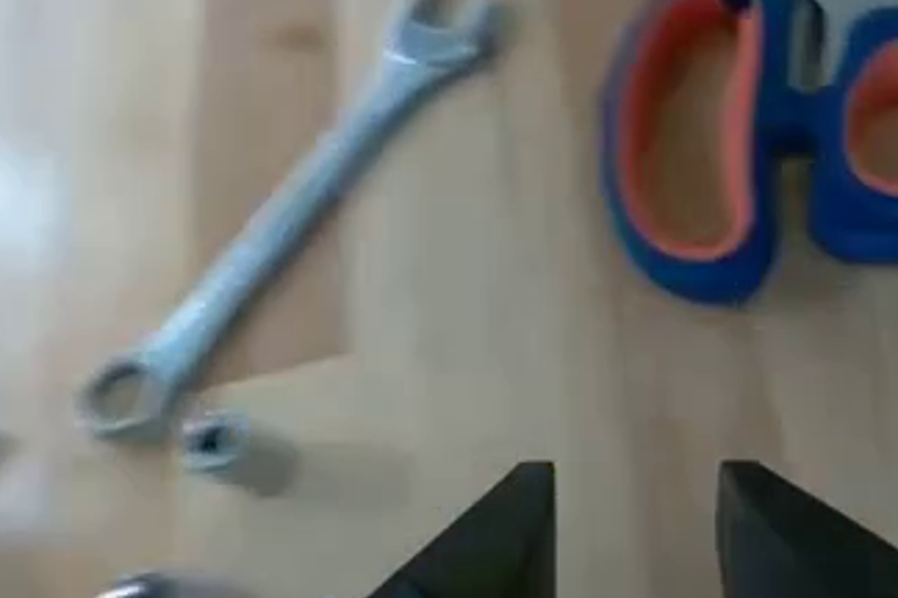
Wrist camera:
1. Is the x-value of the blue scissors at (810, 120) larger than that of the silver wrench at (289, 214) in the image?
yes
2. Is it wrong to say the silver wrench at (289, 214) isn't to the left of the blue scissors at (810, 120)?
yes
